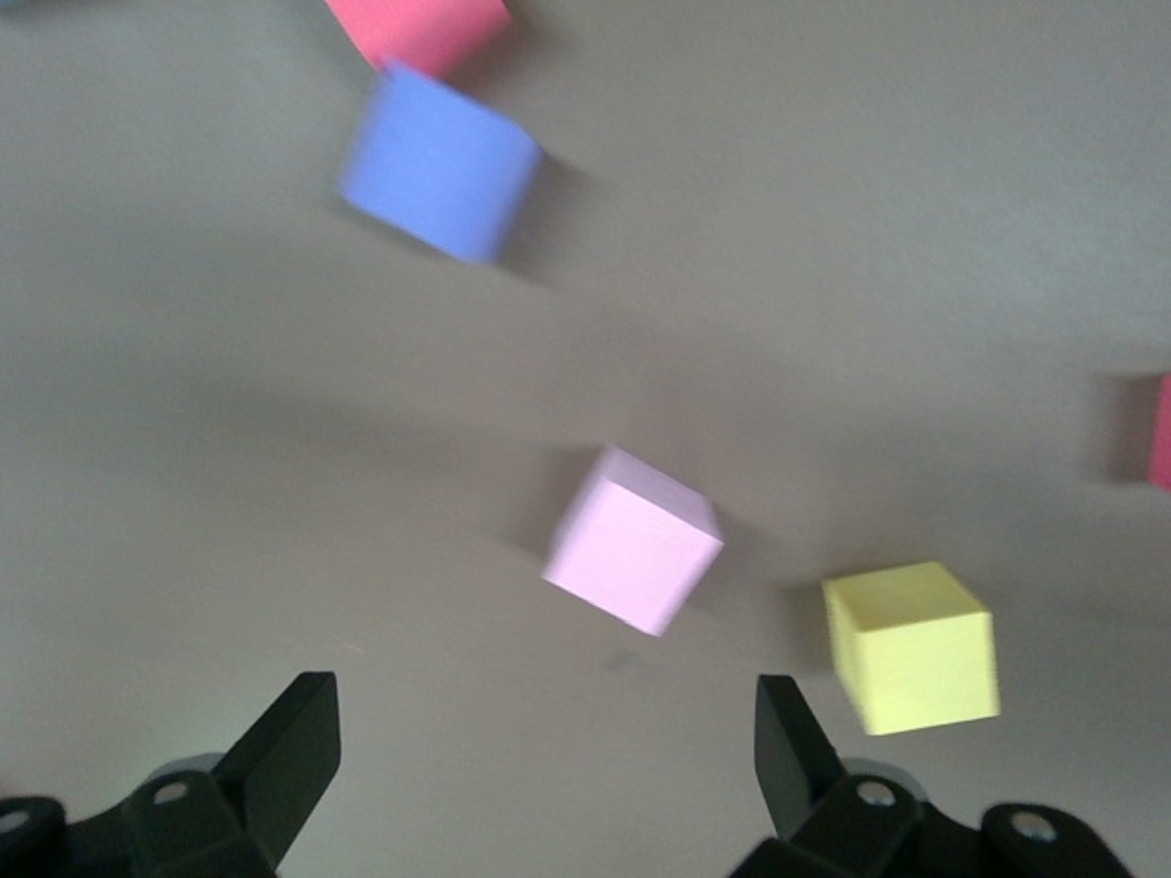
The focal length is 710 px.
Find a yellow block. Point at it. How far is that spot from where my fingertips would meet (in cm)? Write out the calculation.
Where the fingertips would meet: pixel (546, 714), depth ~ 16.4 cm
Yellow block: pixel (912, 646), depth ~ 34.2 cm
Ahead = object depth - fingertip depth = 34.2 - 16.4 = 17.8 cm
Right of the fingertips ~ 16.6 cm
Down from the fingertips ~ 3.5 cm
Distance = sqrt(ahead**2 + right**2 + down**2) = sqrt(17.8**2 + 16.6**2 + 3.5**2) = 24.6 cm
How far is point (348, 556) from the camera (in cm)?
41.7
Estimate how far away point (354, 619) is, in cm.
42.8
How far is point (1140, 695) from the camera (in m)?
0.413
